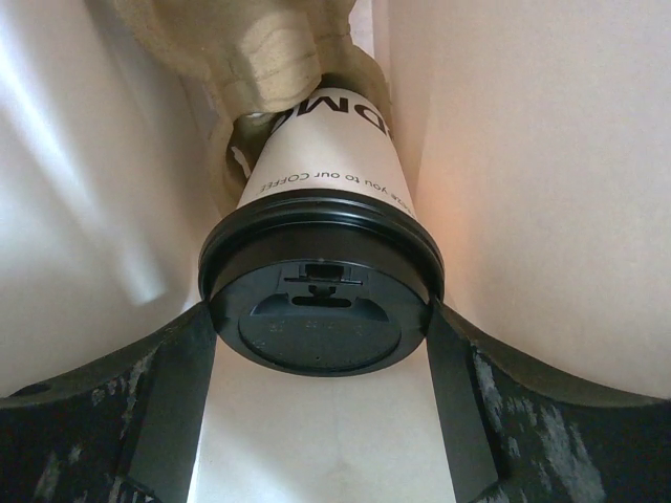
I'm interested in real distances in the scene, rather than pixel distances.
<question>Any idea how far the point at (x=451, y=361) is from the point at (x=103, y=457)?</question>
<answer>8.3 centimeters</answer>
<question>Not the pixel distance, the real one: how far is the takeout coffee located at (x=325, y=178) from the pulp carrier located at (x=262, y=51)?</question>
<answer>7.4 centimeters</answer>
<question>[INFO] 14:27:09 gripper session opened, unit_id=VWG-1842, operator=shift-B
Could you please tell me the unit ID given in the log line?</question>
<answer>VWG-1842</answer>
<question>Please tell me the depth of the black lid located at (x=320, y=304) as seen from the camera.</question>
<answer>13.0 centimeters</answer>
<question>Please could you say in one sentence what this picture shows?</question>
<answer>A gripper's two dark fingers are at either side of the black lid of a white paper coffee cup, which sits by a tan carrier between pale surfaces.</answer>
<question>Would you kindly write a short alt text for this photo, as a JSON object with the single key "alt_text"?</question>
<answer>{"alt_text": "A white takeout coffee cup with a black lid between two dark gripper fingers, beside a tan carrier."}</answer>
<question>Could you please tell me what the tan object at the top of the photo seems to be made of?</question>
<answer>It seems to be made of molded paper pulp.</answer>
